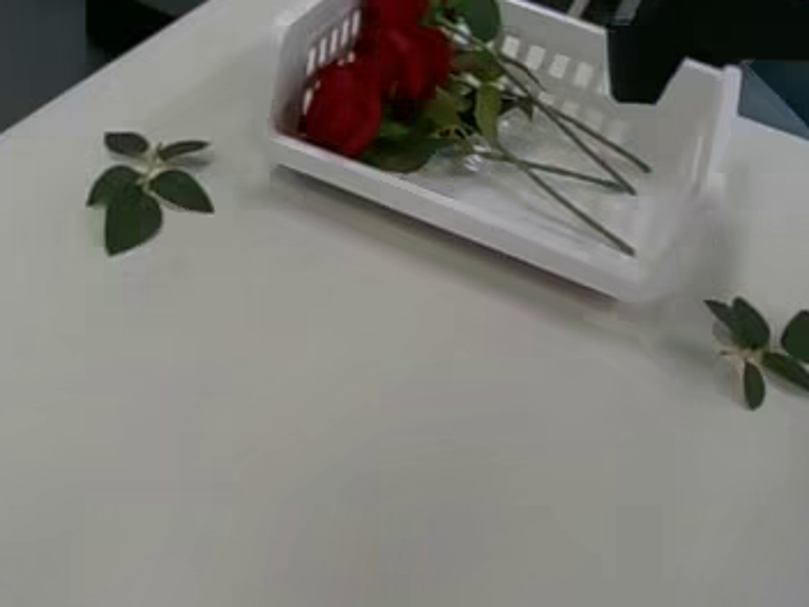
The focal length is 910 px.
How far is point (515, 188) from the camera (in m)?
0.812
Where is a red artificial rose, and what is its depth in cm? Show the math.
Position in the image: (344, 109)
Opposite edges: (314, 94), (382, 118)
Size in pixels = sqrt((382 - 314)**2 + (118 - 94)**2) = 72 px
Physical size ~ 6.1 cm
Depth = focal length * physical size / size in pixels = 910 * 6.1 / 72 = 77.1 cm
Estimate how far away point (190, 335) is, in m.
0.612
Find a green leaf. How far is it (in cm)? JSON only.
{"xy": [805, 335], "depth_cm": 72.5}
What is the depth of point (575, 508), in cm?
56.3
